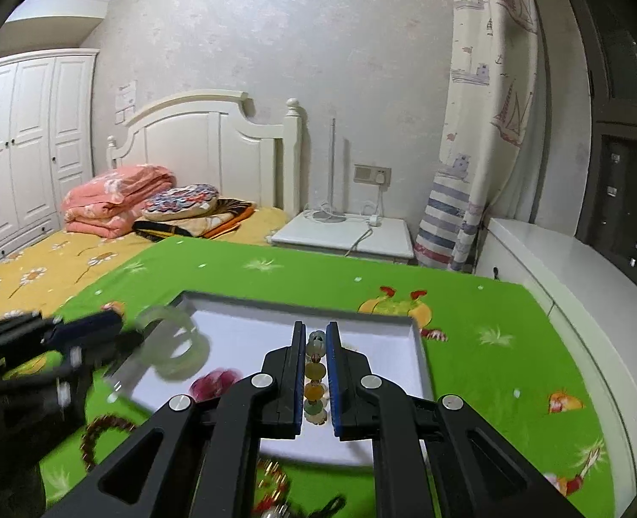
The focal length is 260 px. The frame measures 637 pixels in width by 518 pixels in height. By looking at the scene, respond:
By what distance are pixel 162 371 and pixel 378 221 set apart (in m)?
1.069

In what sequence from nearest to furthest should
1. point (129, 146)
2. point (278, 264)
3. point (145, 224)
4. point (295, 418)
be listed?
1. point (295, 418)
2. point (278, 264)
3. point (145, 224)
4. point (129, 146)

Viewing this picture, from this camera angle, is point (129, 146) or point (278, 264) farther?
point (129, 146)

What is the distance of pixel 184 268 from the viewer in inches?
17.08

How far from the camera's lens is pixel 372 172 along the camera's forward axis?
118.5 centimetres

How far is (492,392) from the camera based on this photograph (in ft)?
0.676

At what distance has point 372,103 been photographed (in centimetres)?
104.6

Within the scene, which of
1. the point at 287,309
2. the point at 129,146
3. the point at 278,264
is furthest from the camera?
the point at 129,146

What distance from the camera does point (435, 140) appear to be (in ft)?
3.439

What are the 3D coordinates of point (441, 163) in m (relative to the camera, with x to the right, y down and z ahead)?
(0.452, -0.353, 0.851)

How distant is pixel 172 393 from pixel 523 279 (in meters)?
0.623

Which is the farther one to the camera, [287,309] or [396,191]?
[396,191]

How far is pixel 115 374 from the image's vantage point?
18.1cm

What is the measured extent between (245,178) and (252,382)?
4.491ft

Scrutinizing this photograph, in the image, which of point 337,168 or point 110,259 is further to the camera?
point 337,168

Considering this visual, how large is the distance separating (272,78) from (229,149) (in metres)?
0.439

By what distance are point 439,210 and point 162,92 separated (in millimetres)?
1728

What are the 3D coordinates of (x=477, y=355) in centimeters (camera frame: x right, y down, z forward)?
(19.2, 11.4, 25.9)

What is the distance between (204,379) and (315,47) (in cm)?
138.2

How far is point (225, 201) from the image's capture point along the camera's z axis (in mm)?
1232

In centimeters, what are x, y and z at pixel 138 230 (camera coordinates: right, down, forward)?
(-84.6, -14.1, 102.4)

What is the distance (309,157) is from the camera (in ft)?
4.016

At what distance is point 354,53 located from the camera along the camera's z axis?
0.954 meters
